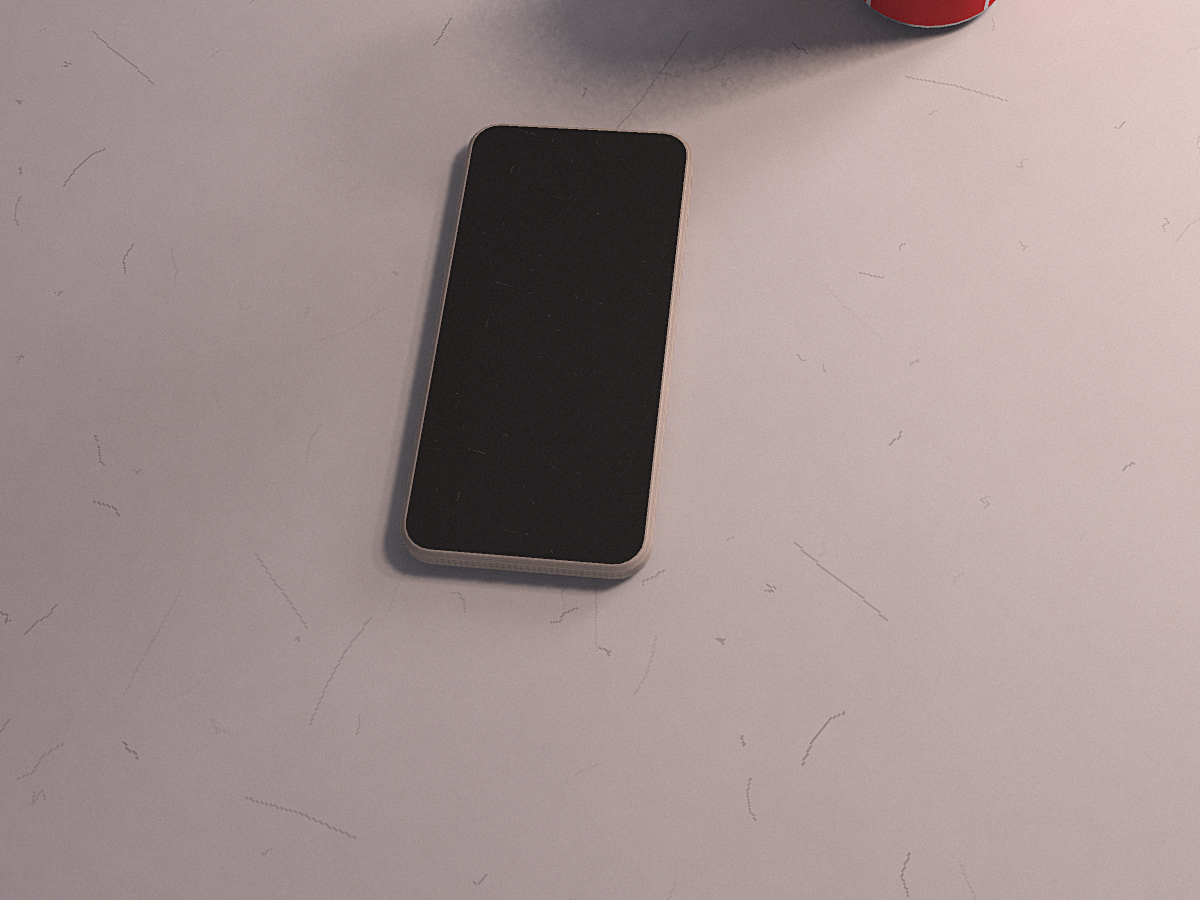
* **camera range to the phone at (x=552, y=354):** 18.4 inches
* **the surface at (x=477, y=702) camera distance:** 17.1 inches
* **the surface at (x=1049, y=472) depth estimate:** 17.7 inches
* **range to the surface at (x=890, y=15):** 20.2 inches
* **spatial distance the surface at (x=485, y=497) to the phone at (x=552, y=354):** 1.9 inches
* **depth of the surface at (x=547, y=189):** 19.4 inches
